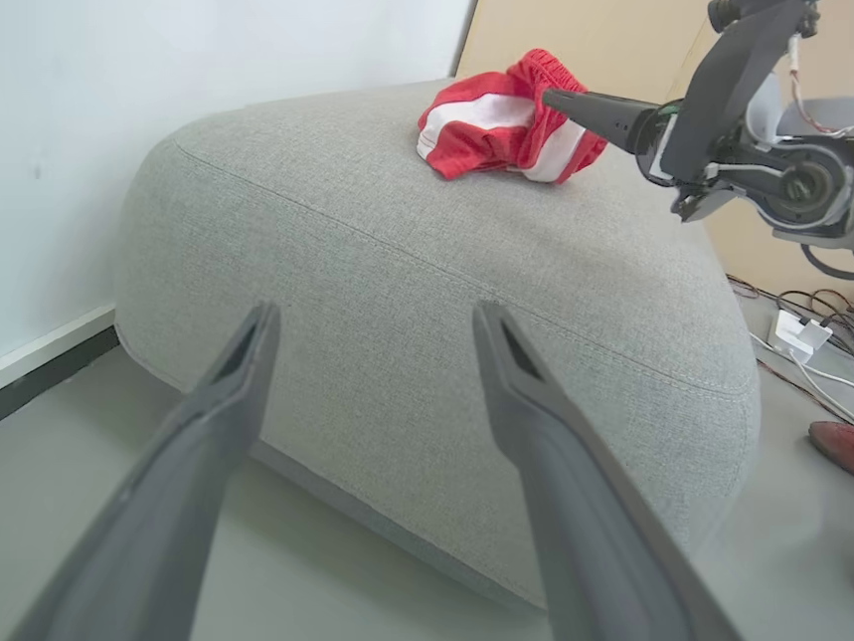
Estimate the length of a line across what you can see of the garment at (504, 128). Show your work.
True span ≈ 9.5 cm
Edge pixels: (482, 73), (524, 177)
Span in pixels = √((524 − 482)² + (177 − 73)²) = 112 px
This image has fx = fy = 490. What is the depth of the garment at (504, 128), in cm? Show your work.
Depth = focal length × true span / span in pixels = 490 × 9.5 / 112 = 41.6 cm
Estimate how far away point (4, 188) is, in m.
0.395
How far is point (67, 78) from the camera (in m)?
0.404
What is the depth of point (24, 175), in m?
0.406
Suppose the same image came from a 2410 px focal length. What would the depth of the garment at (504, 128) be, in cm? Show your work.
Depth = focal length × true span / span in pixels = 2410 × 9.5 / 112 = 204.4 cm
